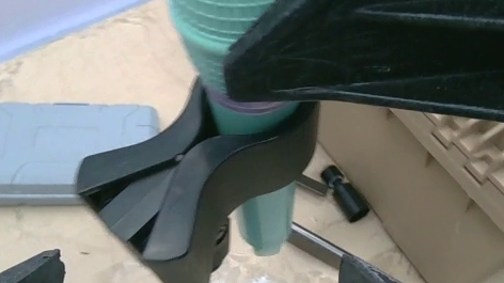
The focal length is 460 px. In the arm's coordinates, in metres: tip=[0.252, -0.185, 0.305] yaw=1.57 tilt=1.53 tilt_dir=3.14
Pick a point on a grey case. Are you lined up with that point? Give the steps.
Grey case: pixel (34, 138)
Where the gripper would land, going straight down: (201, 265)
Offset right in the picture ≈ -0.174 m
Offset up in the picture ≈ 0.276 m
Picture right, in the arm's axes = (cos(yaw), sin(yaw)) = (cos(1.57), sin(1.57)) = (0.001, 1.000)
Picture up, in the arm's axes = (-sin(yaw), cos(yaw)) = (-1.000, 0.001)
Move = offset right × picture right + offset up × picture up = -0.174 × (0.001, 1.000) + 0.276 × (-1.000, 0.001) = (-0.276, -0.174) m
Goal = tip + move = (0.252, -0.185) + (-0.276, -0.174) = (-0.024, -0.359) m
Length of the move = √((-0.276)² + (-0.174)²) = 0.326 m
Lined up (within 0.02 m)? 0.326 ≥ 0.02, so no
